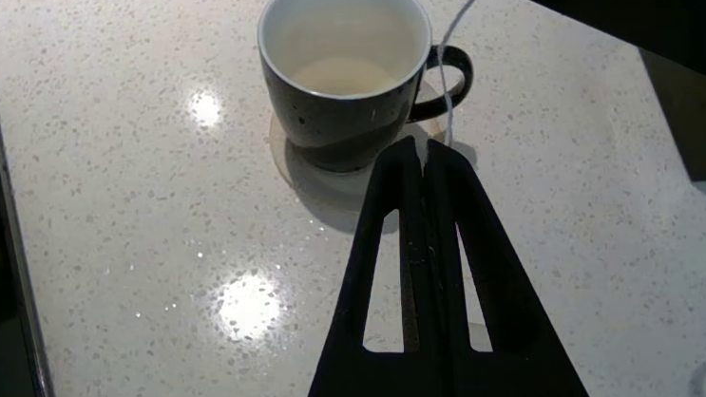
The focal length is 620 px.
Prompt: What is the Euclidean distance between the black cup at (343, 66) and the white counter at (139, 157)?
A. 142 mm
B. 250 mm
Response: A

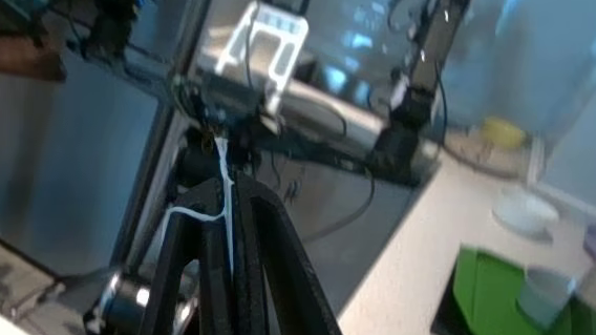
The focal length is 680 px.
Prompt: What is the Euclidean distance between pixel (62, 314) and pixel (279, 29)?
A. 825 mm
B. 1313 mm
C. 325 mm
D. 518 mm
Response: A

